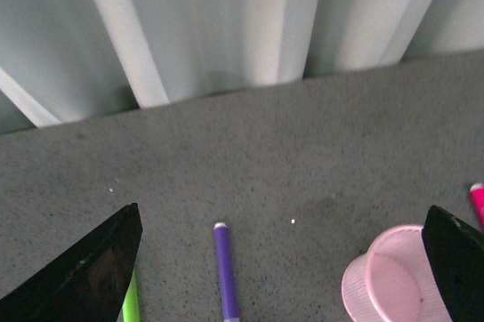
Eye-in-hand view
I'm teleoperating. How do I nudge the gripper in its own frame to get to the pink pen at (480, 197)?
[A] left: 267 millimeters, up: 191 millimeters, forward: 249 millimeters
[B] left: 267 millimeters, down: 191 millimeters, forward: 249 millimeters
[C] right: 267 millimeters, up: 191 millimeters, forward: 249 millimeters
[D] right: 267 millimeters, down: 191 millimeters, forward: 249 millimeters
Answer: [D] right: 267 millimeters, down: 191 millimeters, forward: 249 millimeters
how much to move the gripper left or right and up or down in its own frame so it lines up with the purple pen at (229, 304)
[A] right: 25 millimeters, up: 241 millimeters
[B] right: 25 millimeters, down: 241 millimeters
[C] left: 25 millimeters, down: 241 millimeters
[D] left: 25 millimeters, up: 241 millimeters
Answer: [C] left: 25 millimeters, down: 241 millimeters
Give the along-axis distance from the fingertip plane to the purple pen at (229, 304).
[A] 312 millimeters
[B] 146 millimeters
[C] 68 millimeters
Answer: [B] 146 millimeters
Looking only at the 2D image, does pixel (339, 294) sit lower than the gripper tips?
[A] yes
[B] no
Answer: [A] yes
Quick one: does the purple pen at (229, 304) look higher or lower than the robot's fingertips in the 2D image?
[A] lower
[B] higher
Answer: [A] lower
